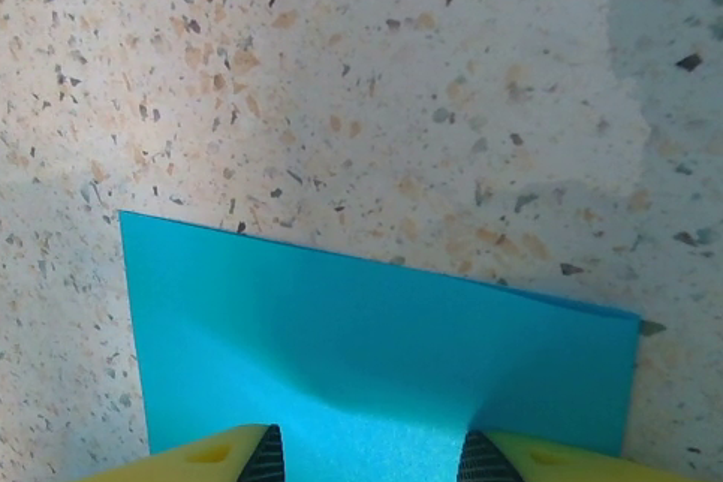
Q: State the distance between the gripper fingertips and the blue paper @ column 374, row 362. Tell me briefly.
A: From the fingertips, the distance to the blue paper @ column 374, row 362 comes to 14 mm.
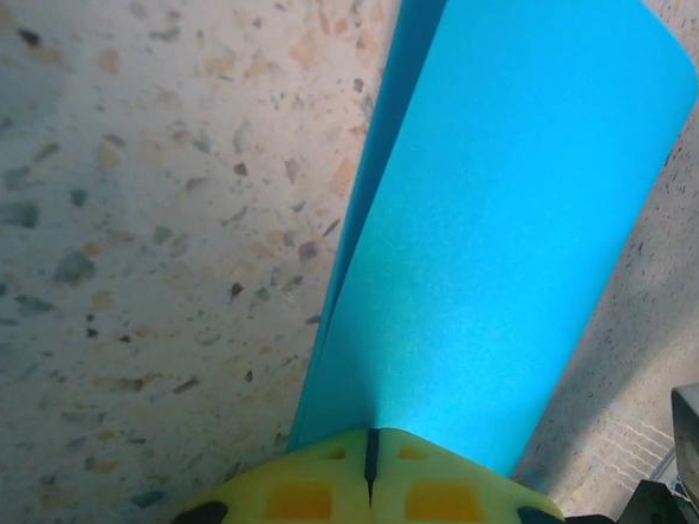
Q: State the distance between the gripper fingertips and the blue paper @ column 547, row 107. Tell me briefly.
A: From the fingertips, the distance to the blue paper @ column 547, row 107 comes to 77 mm.
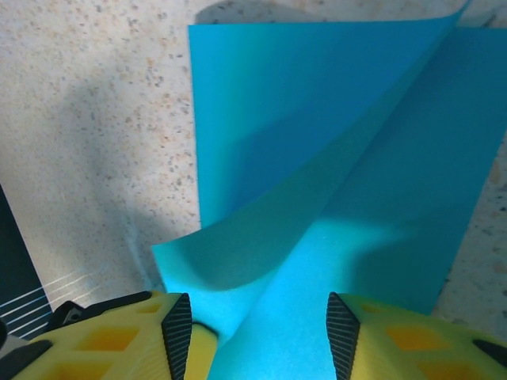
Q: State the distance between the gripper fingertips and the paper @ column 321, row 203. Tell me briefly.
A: From the fingertips, the distance to the paper @ column 321, row 203 comes to 36 mm.
